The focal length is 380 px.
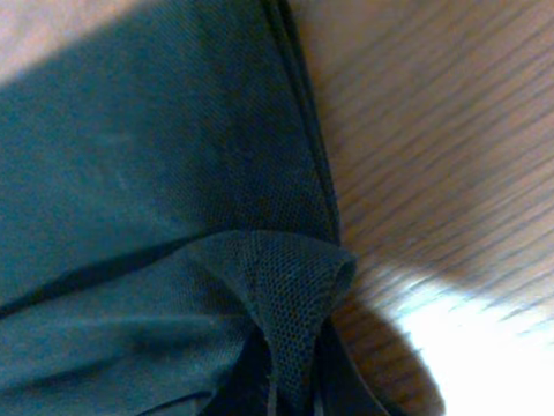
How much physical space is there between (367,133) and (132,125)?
0.07 meters

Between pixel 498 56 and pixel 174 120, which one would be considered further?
pixel 174 120

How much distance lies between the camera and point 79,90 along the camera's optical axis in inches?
4.84

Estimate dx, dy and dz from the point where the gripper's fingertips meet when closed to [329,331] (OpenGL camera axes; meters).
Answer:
(0.007, 0.007, 0.010)

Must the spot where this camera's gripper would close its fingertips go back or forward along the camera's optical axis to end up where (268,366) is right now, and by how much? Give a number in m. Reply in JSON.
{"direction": "back", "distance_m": 0.022}

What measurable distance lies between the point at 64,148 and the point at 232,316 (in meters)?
0.08

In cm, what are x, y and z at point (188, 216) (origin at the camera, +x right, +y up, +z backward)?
(-2.7, -0.3, -11.7)

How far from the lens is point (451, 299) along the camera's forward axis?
0.10 m

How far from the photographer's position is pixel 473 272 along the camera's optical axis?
0.10 meters

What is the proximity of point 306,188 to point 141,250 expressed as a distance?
2.37 inches

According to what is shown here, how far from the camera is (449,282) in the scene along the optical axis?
3.90 inches

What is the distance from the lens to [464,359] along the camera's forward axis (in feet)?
0.33

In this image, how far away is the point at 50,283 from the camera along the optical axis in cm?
14.2

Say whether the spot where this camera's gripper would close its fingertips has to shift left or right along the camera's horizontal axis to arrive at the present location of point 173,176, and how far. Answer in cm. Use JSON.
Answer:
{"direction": "left", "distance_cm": 3.6}

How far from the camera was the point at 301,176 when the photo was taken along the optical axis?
105mm

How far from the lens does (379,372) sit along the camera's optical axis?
109mm

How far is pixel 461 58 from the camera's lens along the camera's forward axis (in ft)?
0.29

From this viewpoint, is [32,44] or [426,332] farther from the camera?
[32,44]

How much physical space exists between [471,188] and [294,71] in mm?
56

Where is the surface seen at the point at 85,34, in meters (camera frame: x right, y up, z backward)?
(-0.060, 0.054, -0.119)

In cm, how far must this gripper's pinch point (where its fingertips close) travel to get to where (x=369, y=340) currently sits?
2.7

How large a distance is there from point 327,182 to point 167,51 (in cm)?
6.0

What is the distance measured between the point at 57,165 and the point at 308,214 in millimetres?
89

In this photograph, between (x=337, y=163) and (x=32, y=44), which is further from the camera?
(x=32, y=44)

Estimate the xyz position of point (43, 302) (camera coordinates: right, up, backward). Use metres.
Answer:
(-0.087, -0.035, -0.144)
